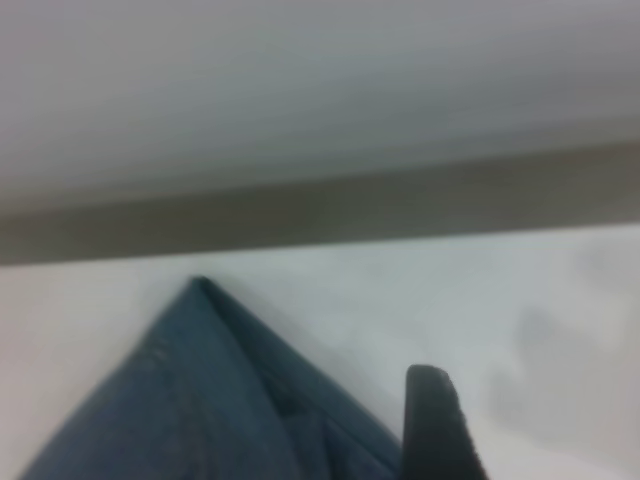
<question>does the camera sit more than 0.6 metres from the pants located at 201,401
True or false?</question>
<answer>False</answer>
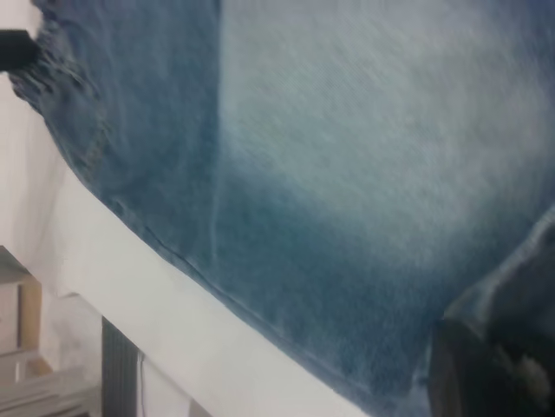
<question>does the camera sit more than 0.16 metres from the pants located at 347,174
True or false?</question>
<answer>True</answer>
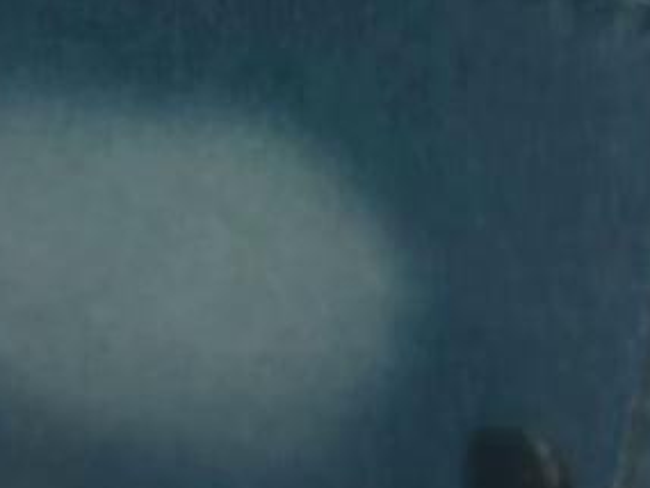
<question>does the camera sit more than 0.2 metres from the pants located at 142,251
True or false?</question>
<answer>True</answer>
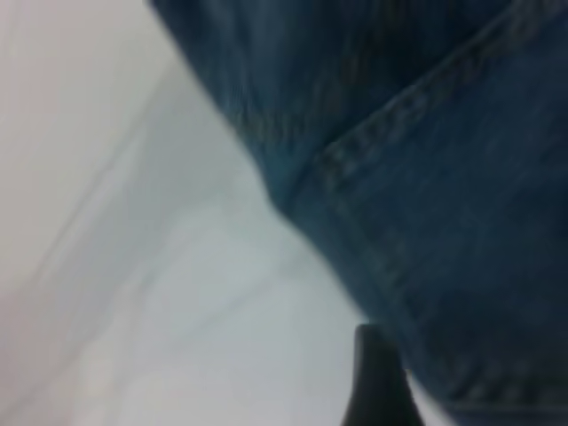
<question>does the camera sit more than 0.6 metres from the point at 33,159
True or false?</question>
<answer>False</answer>
